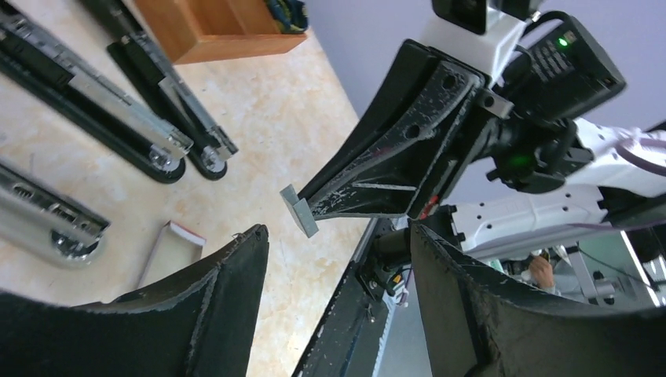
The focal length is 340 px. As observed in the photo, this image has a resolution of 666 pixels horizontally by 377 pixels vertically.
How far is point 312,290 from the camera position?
0.429 metres

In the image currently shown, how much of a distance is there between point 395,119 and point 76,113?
23.8cm

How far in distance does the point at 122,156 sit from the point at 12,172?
8.7 centimetres

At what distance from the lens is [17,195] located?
19.3 cm

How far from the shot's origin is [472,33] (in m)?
0.191

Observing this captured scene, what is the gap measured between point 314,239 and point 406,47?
1.041 feet

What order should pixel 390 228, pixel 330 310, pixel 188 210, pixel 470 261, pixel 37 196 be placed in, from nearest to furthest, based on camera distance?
pixel 470 261 < pixel 37 196 < pixel 188 210 < pixel 330 310 < pixel 390 228

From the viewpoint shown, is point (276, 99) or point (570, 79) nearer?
point (570, 79)

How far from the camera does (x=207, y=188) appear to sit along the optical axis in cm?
34.4

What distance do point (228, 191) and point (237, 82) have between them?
0.161 metres

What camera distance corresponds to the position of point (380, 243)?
578 mm

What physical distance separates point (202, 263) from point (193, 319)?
29 millimetres

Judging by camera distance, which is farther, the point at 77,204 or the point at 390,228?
the point at 390,228

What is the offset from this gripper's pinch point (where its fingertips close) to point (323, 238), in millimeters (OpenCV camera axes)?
(-21, 52, 340)

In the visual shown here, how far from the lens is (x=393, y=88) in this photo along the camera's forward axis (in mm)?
202

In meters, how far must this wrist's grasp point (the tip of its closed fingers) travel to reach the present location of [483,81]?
0.120

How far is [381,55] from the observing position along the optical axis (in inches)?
29.68

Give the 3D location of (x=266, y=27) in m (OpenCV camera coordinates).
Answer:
(-0.101, -0.225, 0.473)

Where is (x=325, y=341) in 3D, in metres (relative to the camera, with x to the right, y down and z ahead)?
(-0.016, 0.186, 0.412)

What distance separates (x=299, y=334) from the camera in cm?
38.2

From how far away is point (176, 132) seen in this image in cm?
29.0

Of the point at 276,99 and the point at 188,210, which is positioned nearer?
the point at 188,210

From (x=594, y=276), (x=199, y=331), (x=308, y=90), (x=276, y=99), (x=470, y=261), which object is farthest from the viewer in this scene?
(x=594, y=276)

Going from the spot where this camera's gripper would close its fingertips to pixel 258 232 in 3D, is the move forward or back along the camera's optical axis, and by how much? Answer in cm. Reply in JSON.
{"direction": "back", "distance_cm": 1.9}

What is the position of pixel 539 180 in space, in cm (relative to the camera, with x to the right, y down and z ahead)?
(17.5, -0.7, 29.3)

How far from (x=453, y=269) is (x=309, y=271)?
356 mm

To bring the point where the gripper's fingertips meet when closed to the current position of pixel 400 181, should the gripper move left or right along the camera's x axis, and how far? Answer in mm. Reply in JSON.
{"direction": "right", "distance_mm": 39}
